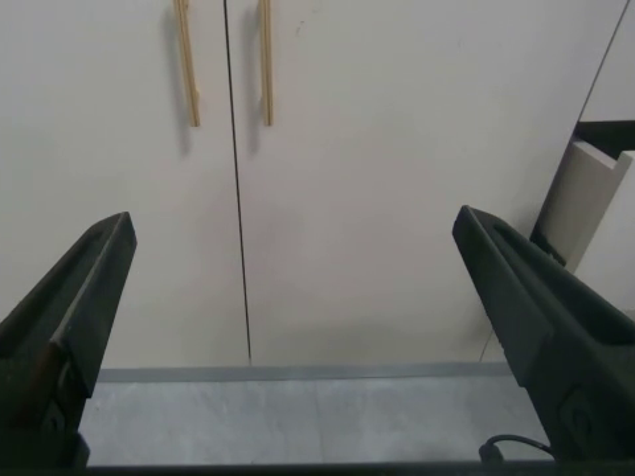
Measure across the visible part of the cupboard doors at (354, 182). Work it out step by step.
Real span ≈ 39.1 cm
Edges: (240, 182), (549, 182)
Span in the image = 549 - 240 = 309 px
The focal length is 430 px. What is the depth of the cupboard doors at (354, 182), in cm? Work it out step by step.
Distance from the camera = focal length · real span / span in the image = 430 · 39.1 / 309 = 54.4 cm
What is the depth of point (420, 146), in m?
0.509
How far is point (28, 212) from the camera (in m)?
0.541
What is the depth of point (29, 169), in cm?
50.7
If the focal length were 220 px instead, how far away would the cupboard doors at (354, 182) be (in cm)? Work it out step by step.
Distance from the camera = focal length · real span / span in the image = 220 · 39.1 / 309 = 27.8 cm
